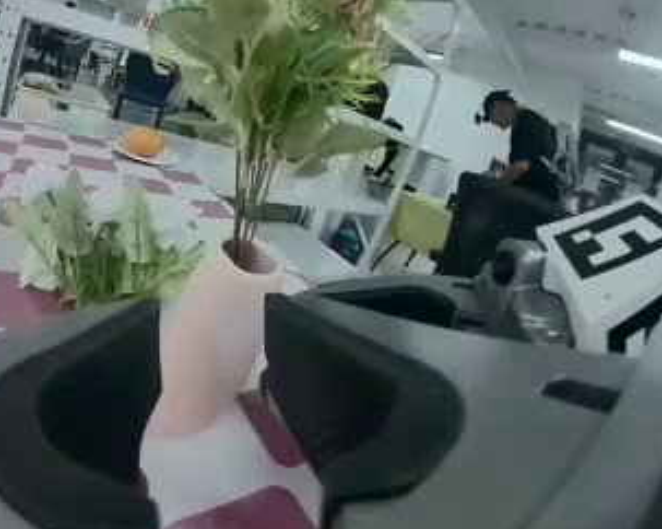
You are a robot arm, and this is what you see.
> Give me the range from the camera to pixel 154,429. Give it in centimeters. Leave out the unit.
18.7
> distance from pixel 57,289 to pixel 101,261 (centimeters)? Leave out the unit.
5.9
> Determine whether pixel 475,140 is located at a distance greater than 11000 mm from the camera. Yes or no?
No.
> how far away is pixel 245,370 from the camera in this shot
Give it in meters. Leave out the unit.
0.191
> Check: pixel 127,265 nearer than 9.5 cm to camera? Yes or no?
No.
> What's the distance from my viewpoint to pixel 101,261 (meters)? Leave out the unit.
0.207
